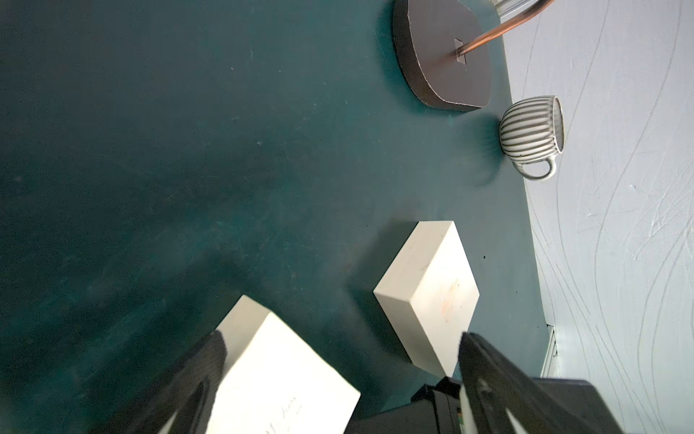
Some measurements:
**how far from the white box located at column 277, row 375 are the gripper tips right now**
3.5cm

